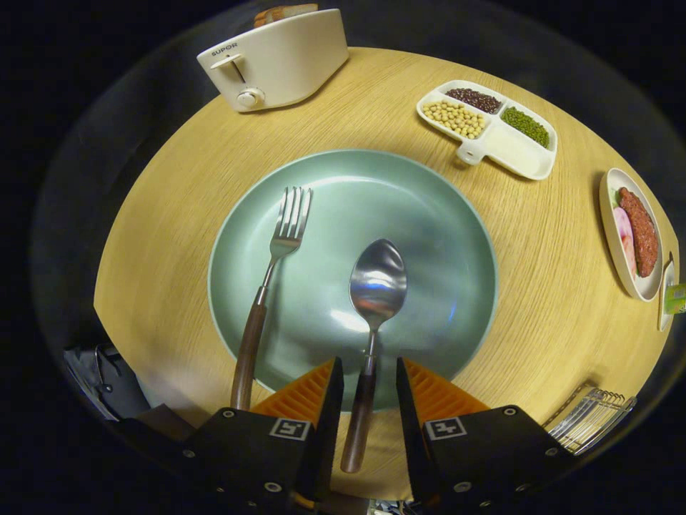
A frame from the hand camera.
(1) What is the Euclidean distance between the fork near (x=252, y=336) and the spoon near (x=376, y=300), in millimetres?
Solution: Close to 90 millimetres.
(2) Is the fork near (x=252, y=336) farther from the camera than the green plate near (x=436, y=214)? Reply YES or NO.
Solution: NO
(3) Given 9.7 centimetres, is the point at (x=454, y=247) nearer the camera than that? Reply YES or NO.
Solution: NO
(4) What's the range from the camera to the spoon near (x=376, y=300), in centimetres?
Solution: 15.7 centimetres or so.
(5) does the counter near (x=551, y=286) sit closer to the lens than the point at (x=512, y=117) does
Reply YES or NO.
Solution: YES
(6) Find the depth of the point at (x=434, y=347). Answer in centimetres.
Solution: Roughly 14.3 centimetres from the viewpoint.
